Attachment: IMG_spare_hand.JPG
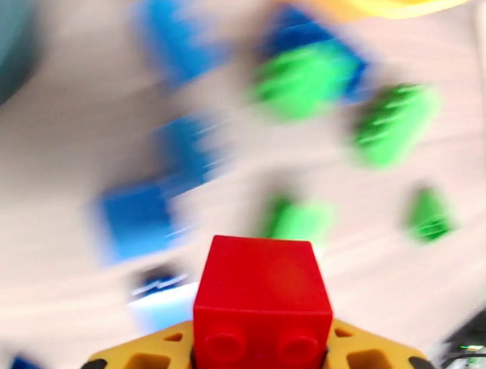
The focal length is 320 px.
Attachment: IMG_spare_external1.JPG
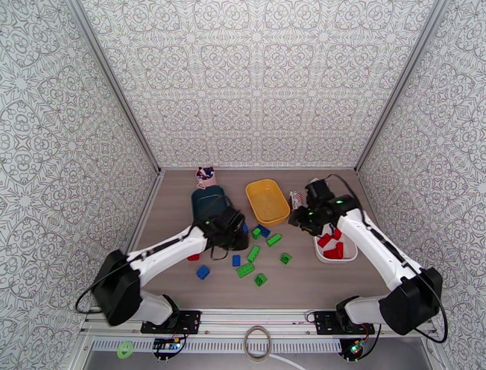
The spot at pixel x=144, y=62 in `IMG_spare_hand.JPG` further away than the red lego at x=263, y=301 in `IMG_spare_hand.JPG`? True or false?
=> True.
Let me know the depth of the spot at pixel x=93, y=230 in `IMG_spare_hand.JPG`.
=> 15.8 centimetres.
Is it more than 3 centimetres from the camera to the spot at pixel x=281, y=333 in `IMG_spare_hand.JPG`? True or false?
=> True.
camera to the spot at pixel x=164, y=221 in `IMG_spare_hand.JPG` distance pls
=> 14.0 centimetres.
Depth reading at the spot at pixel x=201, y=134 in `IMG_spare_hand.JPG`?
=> 13.9 centimetres.
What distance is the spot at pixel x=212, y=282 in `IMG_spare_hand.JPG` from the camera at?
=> 7.3 centimetres.
